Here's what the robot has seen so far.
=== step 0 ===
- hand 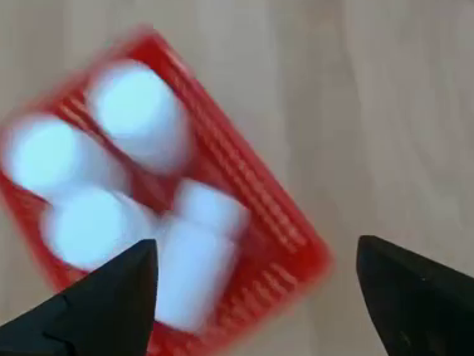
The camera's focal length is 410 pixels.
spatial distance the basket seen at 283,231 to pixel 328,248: 4.3 cm
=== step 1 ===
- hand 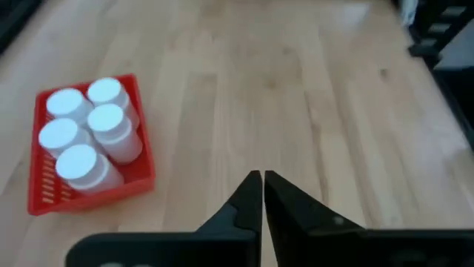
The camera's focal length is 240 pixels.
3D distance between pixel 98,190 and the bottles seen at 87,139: 5.5 cm
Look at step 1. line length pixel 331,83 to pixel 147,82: 29.5 cm
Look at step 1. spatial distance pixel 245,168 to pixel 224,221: 24.3 cm
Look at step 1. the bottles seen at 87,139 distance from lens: 24.8 cm
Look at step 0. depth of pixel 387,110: 25.2 cm
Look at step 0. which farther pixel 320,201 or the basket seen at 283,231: Pixel 320,201
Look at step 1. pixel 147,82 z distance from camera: 36.9 cm
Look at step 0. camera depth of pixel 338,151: 24.8 cm
